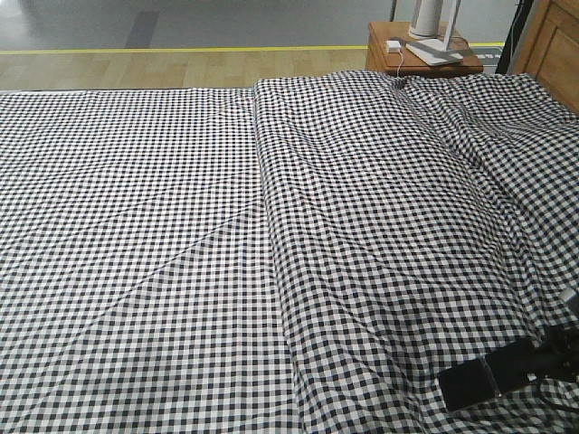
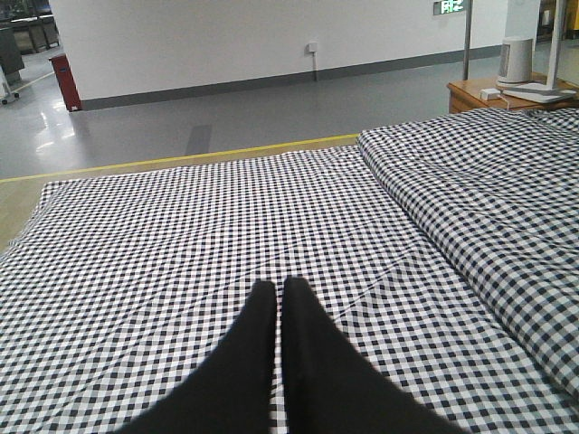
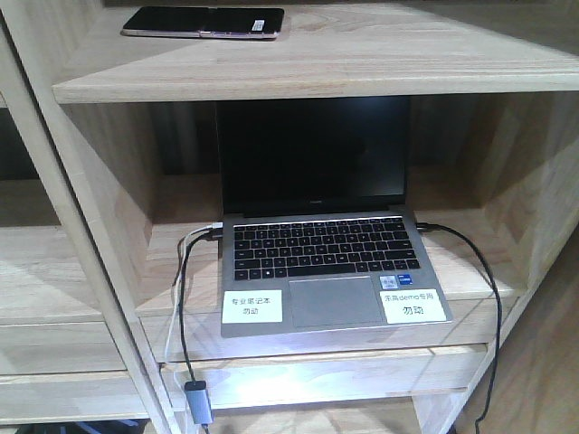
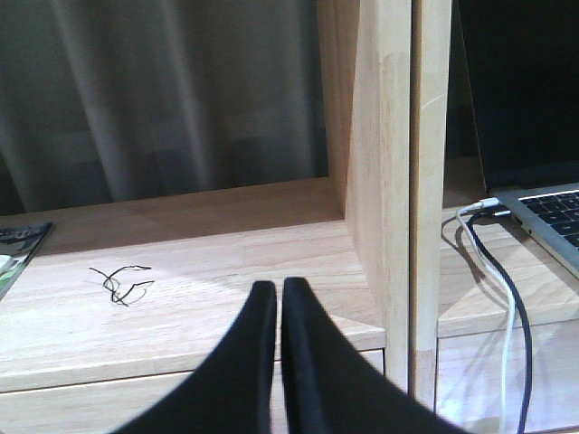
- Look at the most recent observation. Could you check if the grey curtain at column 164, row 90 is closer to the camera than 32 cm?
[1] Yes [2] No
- [2]
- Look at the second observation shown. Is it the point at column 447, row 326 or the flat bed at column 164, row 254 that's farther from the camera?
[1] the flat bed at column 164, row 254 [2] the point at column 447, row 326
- [1]
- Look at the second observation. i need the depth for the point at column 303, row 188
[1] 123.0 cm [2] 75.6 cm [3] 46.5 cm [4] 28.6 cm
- [1]
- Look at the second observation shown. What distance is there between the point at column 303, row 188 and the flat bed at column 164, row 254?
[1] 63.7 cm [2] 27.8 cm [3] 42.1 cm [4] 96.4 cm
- [3]
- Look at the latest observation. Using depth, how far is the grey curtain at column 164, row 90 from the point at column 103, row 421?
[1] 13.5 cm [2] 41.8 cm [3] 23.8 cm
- [2]
